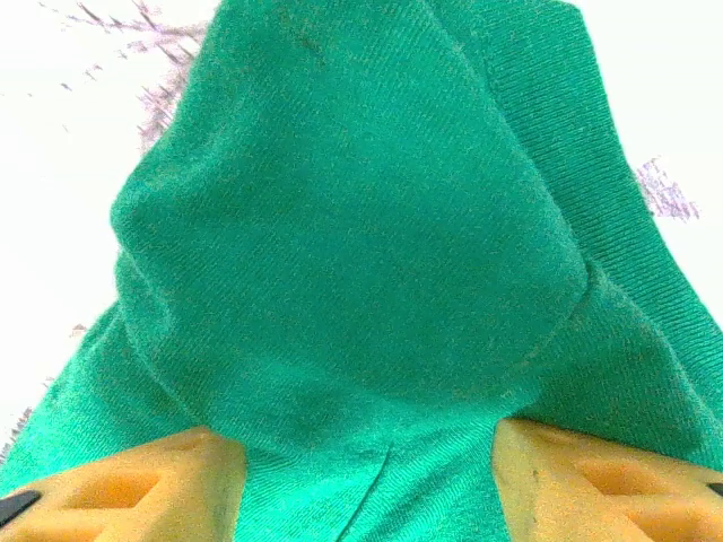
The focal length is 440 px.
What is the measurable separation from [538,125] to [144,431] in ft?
0.310

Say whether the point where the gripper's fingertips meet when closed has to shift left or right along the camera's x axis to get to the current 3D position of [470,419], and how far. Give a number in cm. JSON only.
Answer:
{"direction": "right", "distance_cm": 1.9}

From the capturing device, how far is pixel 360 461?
89 millimetres

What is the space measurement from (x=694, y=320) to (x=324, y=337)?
0.066m

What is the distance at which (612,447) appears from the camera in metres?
0.075

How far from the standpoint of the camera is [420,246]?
7.4 cm

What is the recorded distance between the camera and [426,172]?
73 millimetres

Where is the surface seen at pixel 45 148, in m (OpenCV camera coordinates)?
(-0.067, -0.026, 0.092)

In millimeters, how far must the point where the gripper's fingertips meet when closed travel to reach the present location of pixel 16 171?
95

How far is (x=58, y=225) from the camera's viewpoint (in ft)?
0.314

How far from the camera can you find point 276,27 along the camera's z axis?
0.071 m

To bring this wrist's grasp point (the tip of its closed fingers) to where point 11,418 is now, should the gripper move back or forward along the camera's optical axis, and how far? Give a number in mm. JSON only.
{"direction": "forward", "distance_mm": 18}

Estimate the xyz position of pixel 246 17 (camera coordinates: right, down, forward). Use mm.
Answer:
(-19, -41, 72)

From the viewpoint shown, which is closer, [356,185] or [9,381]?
[356,185]

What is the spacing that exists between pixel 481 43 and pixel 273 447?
0.266 ft

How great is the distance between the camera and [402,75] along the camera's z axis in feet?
0.234

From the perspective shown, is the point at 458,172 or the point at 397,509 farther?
the point at 397,509

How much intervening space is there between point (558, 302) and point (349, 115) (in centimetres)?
4.7

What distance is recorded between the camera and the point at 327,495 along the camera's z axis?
0.299 ft

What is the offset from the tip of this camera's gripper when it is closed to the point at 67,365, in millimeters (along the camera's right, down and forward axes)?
(-67, -15, 3)

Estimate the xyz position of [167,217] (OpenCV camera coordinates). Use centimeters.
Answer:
(-3.4, -0.9, 7.5)

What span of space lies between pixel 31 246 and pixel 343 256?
0.246 feet

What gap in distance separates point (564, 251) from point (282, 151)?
0.050 metres

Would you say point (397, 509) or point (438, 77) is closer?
point (438, 77)

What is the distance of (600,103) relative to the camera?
73 millimetres
